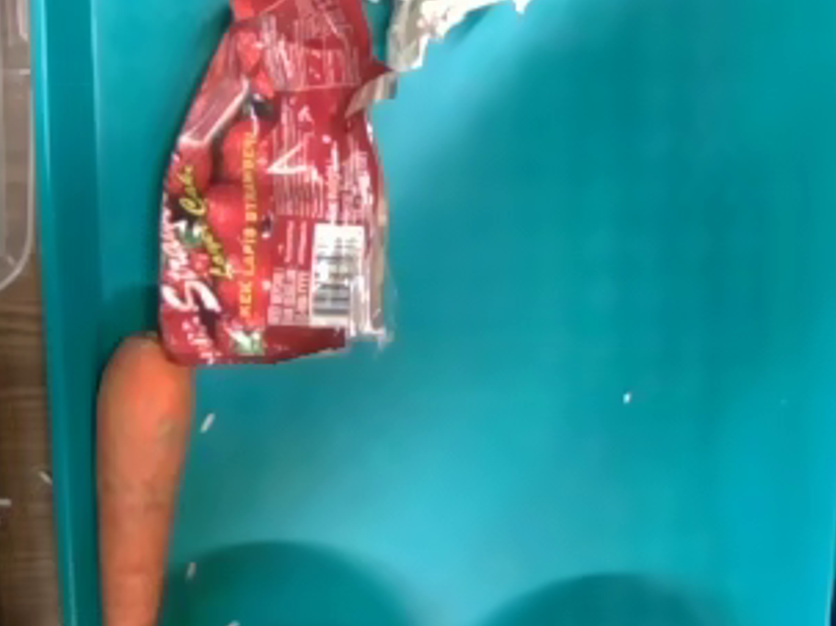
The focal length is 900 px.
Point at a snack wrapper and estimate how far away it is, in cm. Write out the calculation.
Location: (274, 205)
Opposite edges: (178, 142), (374, 144)
Span in pixels = √((374 − 178)² + (144 − 142)²) = 196 px
Actual span ≈ 6.0 cm
Distance from the camera = focal length × actual span / span in pixels = 900 × 6.0 / 196 = 27.6 cm
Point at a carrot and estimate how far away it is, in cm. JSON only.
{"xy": [144, 384], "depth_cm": 27.7}
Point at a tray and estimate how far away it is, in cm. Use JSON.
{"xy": [525, 508], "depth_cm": 33.0}
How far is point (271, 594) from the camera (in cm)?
32.0
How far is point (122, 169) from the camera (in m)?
0.29
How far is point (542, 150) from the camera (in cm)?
31.2
